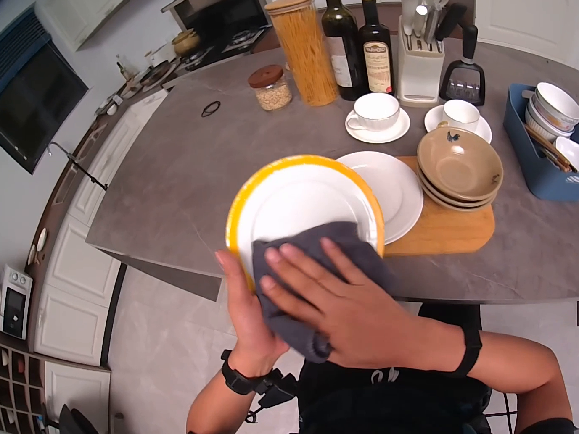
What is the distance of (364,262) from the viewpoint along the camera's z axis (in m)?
0.283

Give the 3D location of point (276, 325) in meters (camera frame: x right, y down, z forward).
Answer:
(-0.015, 0.107, 0.242)

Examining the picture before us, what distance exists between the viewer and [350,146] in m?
0.498

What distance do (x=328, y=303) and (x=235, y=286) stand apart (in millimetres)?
95

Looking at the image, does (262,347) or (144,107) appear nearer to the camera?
(262,347)

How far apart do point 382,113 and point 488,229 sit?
0.282 m

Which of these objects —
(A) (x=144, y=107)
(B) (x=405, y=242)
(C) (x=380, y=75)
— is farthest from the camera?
(A) (x=144, y=107)

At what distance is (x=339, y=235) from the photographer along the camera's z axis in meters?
0.282

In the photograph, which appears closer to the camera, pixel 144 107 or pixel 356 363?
pixel 356 363

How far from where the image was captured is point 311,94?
580 millimetres

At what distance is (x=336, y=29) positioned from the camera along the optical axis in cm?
42.2

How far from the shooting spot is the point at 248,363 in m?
0.260

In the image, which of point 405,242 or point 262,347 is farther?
point 405,242

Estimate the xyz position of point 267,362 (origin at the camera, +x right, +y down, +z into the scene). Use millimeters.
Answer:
(-30, 172, 274)

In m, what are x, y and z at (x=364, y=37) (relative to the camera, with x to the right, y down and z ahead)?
(0.138, -0.368, 0.419)

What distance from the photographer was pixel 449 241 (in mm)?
331

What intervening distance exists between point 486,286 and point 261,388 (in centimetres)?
35.0

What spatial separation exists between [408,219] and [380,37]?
378mm

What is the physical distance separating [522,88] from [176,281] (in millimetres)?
1146

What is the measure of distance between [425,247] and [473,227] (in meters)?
0.088

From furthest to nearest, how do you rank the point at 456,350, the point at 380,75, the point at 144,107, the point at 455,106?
the point at 144,107 > the point at 380,75 > the point at 455,106 > the point at 456,350

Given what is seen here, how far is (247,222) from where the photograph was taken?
277 millimetres

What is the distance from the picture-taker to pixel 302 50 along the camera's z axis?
0.473 m
